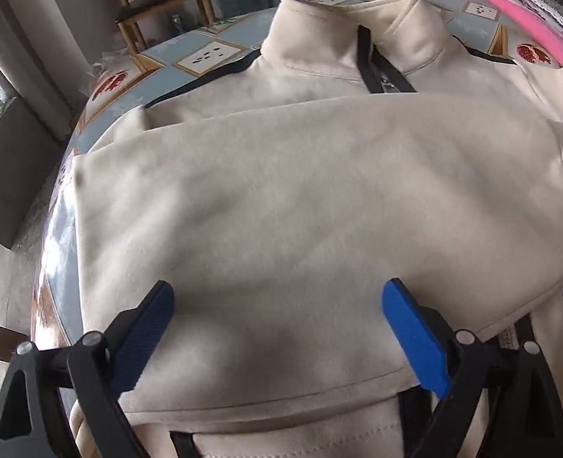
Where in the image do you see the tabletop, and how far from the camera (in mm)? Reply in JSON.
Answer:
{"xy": [207, 56], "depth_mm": 253}

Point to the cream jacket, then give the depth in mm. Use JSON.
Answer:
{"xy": [321, 202], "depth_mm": 133}

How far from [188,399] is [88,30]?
167.6 centimetres

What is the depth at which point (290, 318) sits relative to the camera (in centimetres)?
10.7

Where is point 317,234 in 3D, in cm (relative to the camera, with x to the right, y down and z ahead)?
(1.7, 0.3, 12.7)

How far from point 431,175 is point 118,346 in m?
0.16

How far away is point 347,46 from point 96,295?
0.24m

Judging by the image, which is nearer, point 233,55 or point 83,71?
point 233,55

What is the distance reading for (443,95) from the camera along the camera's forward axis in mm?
155

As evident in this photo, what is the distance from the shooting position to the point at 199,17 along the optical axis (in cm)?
122.5

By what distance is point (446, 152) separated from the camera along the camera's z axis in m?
0.14

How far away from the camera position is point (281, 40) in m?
0.18

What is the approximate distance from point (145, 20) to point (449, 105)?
1.66 m

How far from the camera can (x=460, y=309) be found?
0.339ft

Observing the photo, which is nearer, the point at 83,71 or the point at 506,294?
the point at 506,294

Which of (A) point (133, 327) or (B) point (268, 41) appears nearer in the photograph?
(A) point (133, 327)

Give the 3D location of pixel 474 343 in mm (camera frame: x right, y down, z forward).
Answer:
(60, 37, 64)

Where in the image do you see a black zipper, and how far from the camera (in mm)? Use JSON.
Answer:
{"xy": [383, 78], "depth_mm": 178}

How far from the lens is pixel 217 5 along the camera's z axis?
1164 millimetres

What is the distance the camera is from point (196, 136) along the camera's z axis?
0.16m
